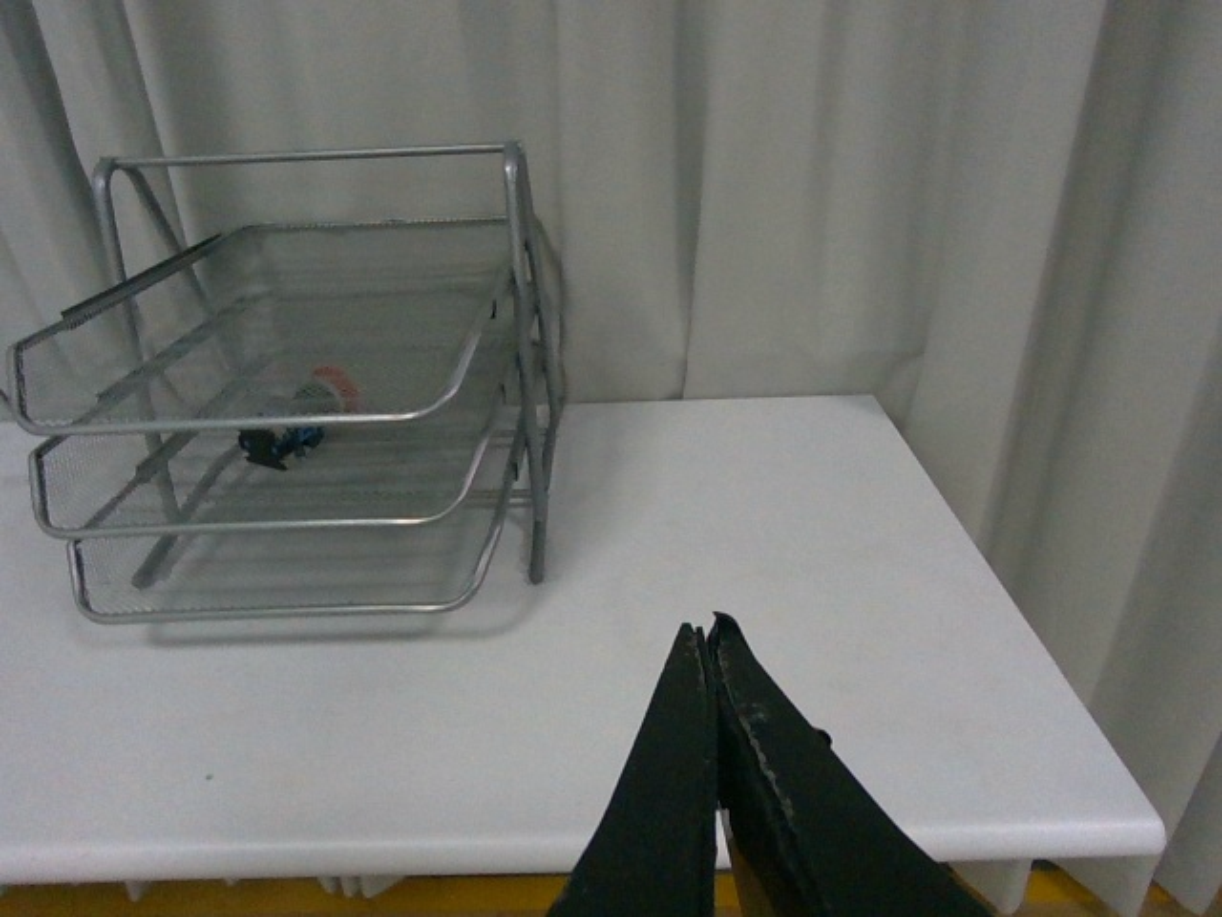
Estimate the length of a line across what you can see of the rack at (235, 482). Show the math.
Physical size ≈ 41.2 cm
Opposite edges: (13, 396), (561, 373)
Size in the image = sqrt((561 - 13)^2 + (396 - 373)^2) = 548 px
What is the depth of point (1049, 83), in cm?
56.3
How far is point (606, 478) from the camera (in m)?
0.64
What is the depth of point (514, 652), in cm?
47.0
